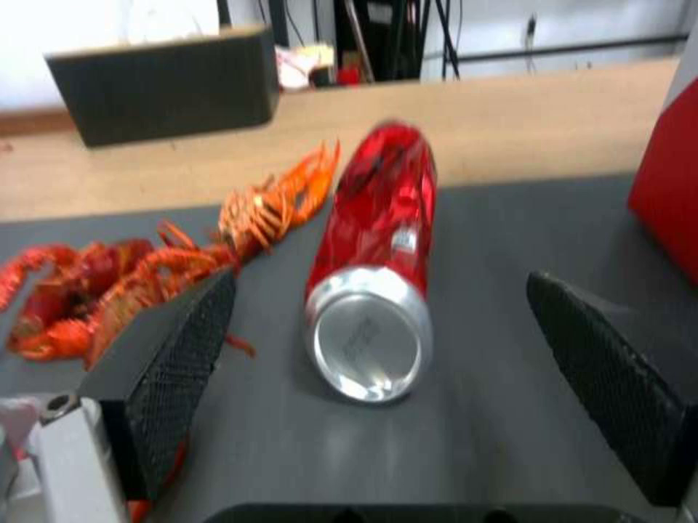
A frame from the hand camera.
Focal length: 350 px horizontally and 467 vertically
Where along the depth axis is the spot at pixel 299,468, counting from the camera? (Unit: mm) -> approx. 150 millimetres
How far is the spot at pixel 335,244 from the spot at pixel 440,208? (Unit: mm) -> approx. 122 millimetres
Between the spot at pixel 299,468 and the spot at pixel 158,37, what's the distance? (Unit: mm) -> approx. 415 millimetres
